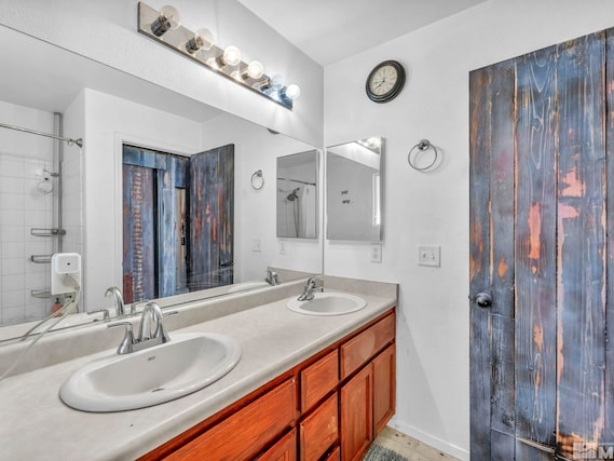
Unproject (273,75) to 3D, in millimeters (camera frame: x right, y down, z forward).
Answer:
(-207, -942, 1805)

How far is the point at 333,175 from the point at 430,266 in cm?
88

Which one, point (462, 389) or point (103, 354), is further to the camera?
point (462, 389)

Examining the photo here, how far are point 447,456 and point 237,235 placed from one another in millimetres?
1686

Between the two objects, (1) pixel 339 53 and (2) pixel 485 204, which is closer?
(2) pixel 485 204

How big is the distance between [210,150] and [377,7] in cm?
116

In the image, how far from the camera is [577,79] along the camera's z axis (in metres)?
1.35

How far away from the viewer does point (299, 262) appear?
2031 millimetres

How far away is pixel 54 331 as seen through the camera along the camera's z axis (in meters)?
0.98

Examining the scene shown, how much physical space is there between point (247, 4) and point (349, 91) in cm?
82

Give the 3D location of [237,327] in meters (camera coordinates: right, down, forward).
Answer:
(-0.31, 0.44, 1.33)

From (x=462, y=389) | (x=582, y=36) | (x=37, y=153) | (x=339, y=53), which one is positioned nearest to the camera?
(x=37, y=153)

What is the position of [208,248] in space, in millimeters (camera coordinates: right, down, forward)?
(-515, 96, 1537)

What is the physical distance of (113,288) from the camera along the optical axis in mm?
1141

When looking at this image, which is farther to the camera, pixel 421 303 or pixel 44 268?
pixel 421 303

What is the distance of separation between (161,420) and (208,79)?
1.42m

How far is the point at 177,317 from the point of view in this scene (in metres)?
1.28

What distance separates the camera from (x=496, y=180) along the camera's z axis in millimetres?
1537

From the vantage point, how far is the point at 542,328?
4.68 feet

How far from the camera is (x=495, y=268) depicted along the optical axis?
1540 millimetres

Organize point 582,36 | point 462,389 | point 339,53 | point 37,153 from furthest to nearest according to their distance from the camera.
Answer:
point 339,53, point 462,389, point 582,36, point 37,153

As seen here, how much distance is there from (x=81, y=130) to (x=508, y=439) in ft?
7.66

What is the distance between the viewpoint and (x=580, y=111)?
134 cm
